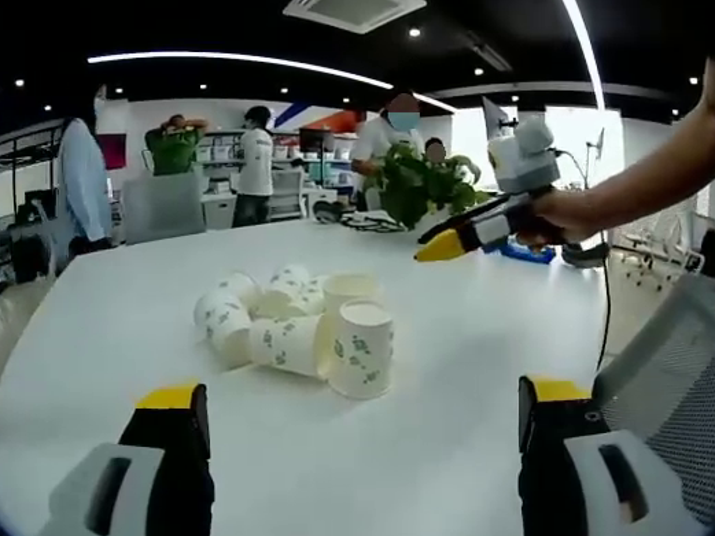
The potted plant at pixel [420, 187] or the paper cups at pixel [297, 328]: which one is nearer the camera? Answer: the paper cups
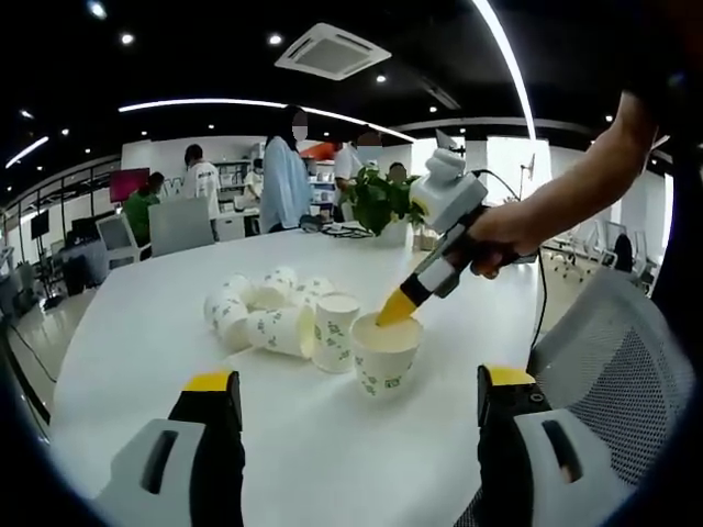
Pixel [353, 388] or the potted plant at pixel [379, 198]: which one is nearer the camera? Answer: pixel [353, 388]
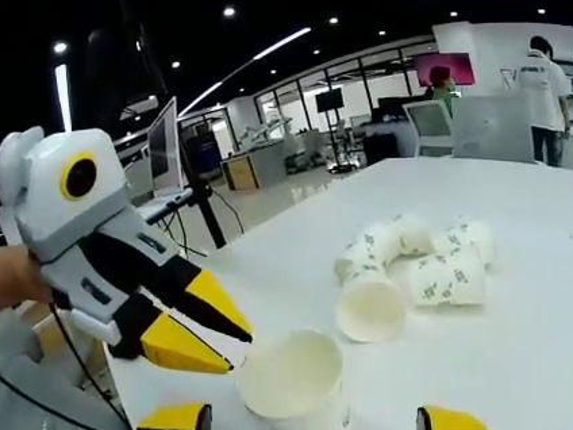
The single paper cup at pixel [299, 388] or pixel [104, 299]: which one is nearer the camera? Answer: pixel [104, 299]
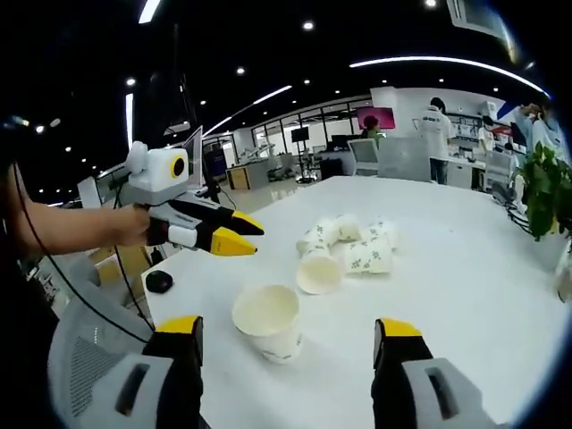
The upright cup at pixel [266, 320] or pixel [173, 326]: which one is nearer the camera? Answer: pixel [173, 326]
